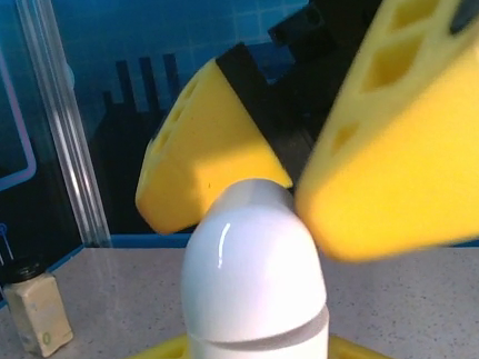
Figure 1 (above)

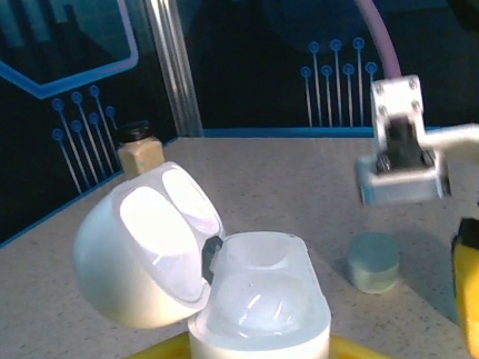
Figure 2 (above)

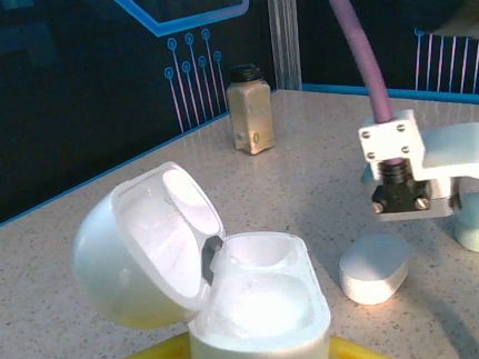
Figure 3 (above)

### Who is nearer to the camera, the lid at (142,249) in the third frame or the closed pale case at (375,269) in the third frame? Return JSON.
{"value": "lid"}

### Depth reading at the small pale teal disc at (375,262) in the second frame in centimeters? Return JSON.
{"value_cm": 33.6}

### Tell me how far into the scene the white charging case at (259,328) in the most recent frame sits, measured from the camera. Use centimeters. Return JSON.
{"value_cm": 6.1}

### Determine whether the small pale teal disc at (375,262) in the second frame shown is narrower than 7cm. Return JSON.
{"value": true}

